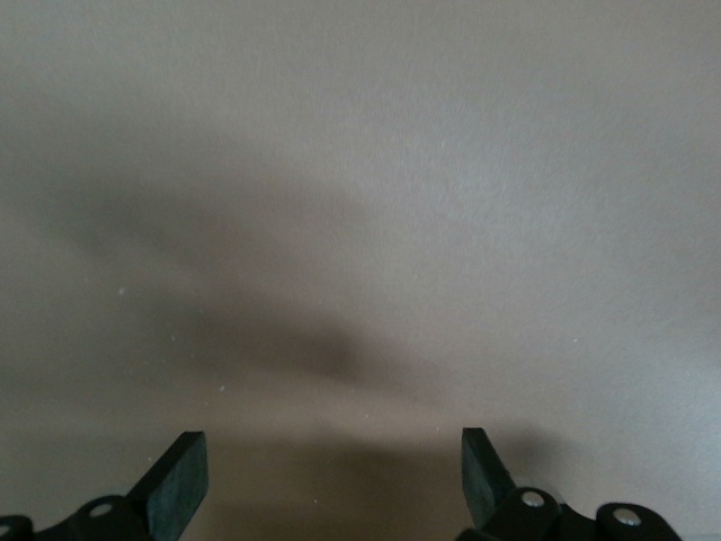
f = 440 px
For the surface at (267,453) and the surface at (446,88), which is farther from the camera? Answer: I think the surface at (267,453).
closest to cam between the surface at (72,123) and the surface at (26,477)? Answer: The surface at (72,123), I think.
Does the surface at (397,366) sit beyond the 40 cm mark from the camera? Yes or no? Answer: No
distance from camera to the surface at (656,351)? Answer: 22 cm from the camera.
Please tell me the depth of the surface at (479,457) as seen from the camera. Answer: About 13 cm.
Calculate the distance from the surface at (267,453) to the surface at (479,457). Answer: About 13 cm, straight-line.
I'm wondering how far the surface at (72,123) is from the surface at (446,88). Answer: That's roughly 16 cm.
